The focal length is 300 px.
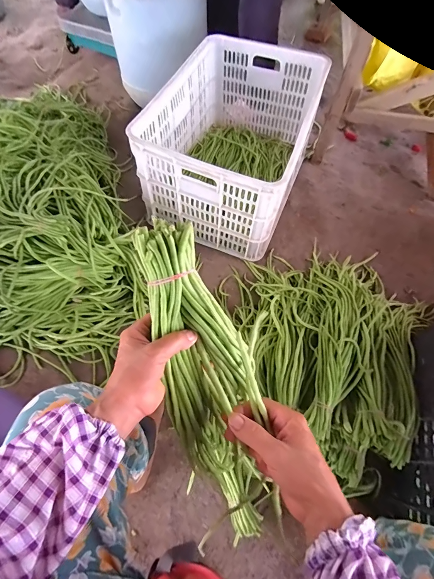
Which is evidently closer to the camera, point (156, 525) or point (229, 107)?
point (156, 525)

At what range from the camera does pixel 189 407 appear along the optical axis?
0.350 m

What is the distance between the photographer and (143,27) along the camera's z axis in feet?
3.547

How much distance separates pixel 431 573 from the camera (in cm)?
26.8

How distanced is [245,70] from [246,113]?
14.0 centimetres

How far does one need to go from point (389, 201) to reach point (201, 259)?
2.330ft

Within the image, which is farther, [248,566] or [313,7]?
[313,7]

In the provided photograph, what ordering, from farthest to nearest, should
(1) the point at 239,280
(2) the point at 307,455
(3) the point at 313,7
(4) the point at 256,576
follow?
(3) the point at 313,7 > (1) the point at 239,280 > (4) the point at 256,576 > (2) the point at 307,455

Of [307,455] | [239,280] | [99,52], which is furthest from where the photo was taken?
[99,52]

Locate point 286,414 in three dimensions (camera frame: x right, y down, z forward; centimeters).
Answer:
(7.3, 13.2, 31.6)

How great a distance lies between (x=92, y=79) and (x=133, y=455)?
67.25 inches

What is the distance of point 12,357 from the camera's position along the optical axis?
2.555 feet

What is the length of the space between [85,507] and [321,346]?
20.65 inches

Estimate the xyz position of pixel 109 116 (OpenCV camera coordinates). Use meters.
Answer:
(-0.473, -0.760, 1.317)

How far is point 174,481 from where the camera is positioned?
673 millimetres

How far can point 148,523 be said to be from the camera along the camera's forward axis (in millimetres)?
628

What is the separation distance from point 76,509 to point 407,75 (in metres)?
1.351

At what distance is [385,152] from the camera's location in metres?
1.188

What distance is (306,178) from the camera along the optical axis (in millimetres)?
1129

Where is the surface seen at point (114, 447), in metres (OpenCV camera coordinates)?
(-0.096, 0.148, 0.281)

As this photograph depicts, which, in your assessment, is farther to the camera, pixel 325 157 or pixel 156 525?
pixel 325 157

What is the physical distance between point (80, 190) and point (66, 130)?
369mm

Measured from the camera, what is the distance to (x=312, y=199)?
3.540 ft
